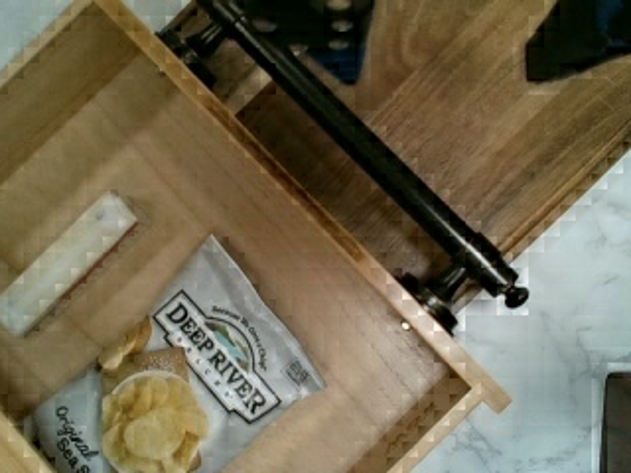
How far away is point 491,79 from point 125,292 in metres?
0.311

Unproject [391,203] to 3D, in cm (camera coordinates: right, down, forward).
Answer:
(5.6, -2.4, 44.7)

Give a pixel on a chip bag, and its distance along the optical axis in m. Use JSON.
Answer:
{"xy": [213, 363], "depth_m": 0.402}

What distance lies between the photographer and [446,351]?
342mm

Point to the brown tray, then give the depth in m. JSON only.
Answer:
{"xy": [507, 127], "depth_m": 0.444}

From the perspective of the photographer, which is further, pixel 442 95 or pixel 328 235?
pixel 442 95

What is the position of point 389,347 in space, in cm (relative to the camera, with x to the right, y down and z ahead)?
(5.2, 7.8, 42.5)

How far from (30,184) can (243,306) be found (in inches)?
7.52

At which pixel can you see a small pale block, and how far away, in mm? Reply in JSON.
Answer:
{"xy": [66, 261], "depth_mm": 419}

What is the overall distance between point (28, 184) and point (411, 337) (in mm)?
304

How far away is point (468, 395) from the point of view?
338 millimetres

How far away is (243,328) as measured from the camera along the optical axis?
1.346 ft

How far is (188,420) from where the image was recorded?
0.397m

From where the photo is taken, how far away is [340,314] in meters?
0.430

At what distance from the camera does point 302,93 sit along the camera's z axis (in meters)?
0.390

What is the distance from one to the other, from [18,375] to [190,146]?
0.207 m

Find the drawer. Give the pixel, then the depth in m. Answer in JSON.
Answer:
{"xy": [194, 168], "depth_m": 0.450}

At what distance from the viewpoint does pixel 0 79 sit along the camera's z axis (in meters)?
0.380

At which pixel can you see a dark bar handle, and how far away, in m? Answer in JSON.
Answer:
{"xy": [371, 156], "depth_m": 0.382}

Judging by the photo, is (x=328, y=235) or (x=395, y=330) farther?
(x=395, y=330)

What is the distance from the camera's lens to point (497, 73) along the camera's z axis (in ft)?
1.469
